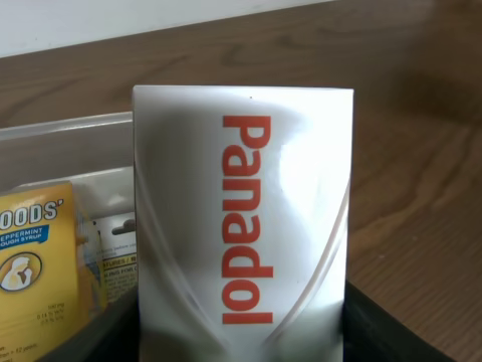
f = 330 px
left/right shift for the yellow box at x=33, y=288 - 7.4 cm to the left
left/right shift for the container at x=75, y=150 - 7.8 cm to the left
the yellow box depth - 11.9 cm
the container at x=75, y=150 ahead of fingertips along the tool axis - 7.9 cm
Tool tip up/down in camera frame to the container at x=75, y=150 - up
